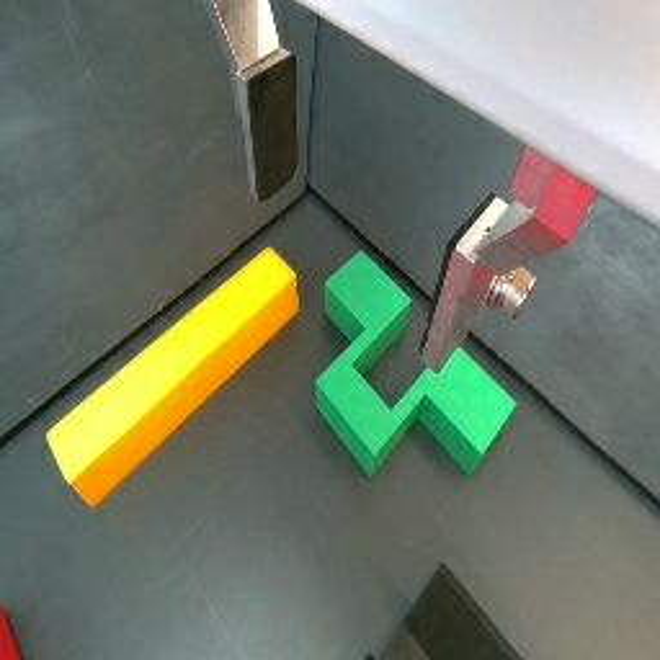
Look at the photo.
Operator: Find the green block. Give the pixel, then the depth in mm. Not visible? Then just say "None".
Robot: 364,400, 294 mm
